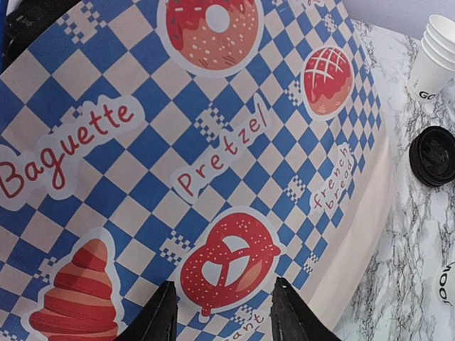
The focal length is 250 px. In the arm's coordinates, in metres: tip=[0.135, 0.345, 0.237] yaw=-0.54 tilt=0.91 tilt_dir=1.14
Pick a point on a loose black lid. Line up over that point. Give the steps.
Loose black lid: at (435, 156)
Spot straight below the gripper: (246, 282)
Offset right in the image ≈ 0.310 m
Offset up in the image ≈ 0.143 m
Image right, in the arm's axes = (cos(yaw), sin(yaw)) = (cos(-0.54), sin(-0.54)) = (0.858, -0.514)
Image up, in the arm's axes = (-sin(yaw), cos(yaw)) = (0.514, 0.858)
Move = offset right * image right + offset up * image up = 0.310 * (0.858, -0.514) + 0.143 * (0.514, 0.858) = (0.339, -0.037) m
Goal = tip + move = (0.135, 0.345) + (0.339, -0.037) = (0.474, 0.308) m
Length of the move = sqrt(0.339^2 + (-0.037)^2) = 0.341 m
Lined up already (within 0.02 m)? 0.341 >= 0.02, so no
